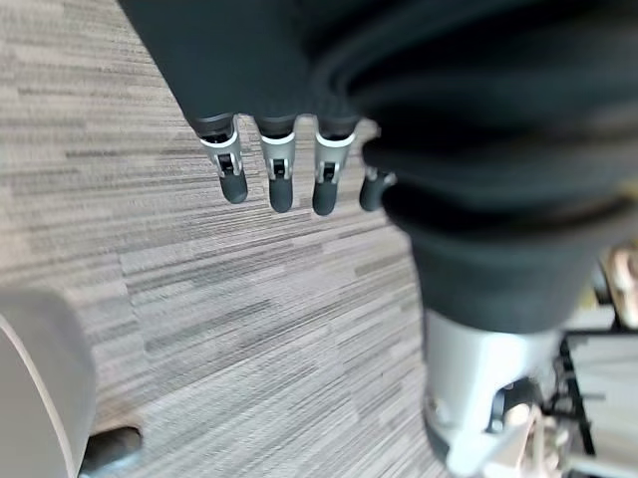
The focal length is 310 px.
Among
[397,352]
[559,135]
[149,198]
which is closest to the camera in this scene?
[559,135]

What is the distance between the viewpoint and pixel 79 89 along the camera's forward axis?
553 millimetres

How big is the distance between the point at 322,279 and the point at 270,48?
77.9 centimetres

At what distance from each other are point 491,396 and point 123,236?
25.19 inches

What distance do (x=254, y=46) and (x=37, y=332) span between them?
29.0cm

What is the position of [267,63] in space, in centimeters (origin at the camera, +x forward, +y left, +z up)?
(6.6, 1.3, 4.2)

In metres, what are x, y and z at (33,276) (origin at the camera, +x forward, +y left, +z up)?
(0.475, 0.457, -0.028)

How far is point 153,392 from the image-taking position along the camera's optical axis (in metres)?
0.55

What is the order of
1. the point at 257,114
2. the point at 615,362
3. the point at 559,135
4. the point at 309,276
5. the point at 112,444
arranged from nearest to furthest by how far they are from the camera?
the point at 559,135, the point at 257,114, the point at 112,444, the point at 309,276, the point at 615,362

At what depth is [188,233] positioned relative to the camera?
635 millimetres

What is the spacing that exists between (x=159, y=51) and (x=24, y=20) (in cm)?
76.1

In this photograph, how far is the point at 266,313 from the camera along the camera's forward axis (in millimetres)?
715

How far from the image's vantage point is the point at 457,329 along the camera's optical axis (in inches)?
2.73

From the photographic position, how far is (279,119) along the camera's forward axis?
0.346 feet

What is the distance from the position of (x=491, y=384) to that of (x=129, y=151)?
70.3 cm

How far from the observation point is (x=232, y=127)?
11.2cm

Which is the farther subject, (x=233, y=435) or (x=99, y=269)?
(x=233, y=435)

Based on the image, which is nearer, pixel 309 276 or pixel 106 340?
pixel 106 340

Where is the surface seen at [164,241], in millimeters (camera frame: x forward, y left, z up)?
(603, 316, 33)

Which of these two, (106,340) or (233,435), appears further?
(233,435)

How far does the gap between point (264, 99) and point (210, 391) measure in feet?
2.14

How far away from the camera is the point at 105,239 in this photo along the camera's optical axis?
1.780ft

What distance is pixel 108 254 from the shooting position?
1.776ft
